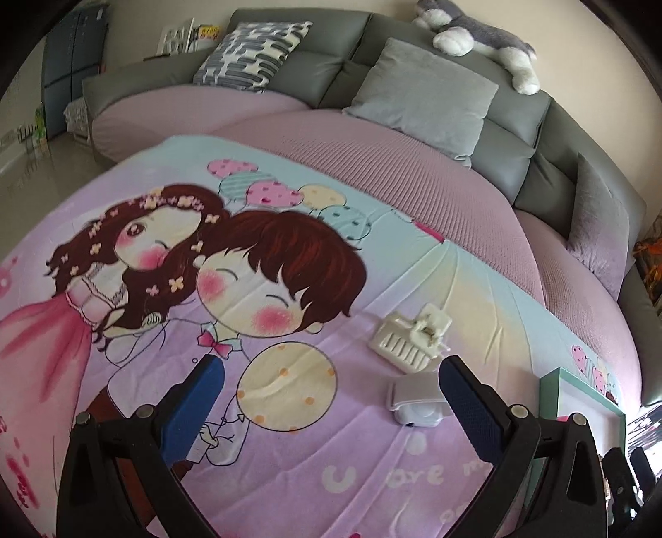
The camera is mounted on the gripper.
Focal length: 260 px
Pixel (476, 223): less than 19cm from camera? Answer yes or no. no
Could you check if pixel (351, 227) is closer to the camera than 21cm? Answer yes or no. no
Is pixel (217, 165) farther from the camera than pixel (459, 234), or is it the other way around? pixel (459, 234)
Of pixel (532, 309) and pixel (155, 195), which lies nearer to the camera? pixel (155, 195)
In this image, is pixel (181, 248) over 9.9cm away from the camera? Answer yes or no. yes
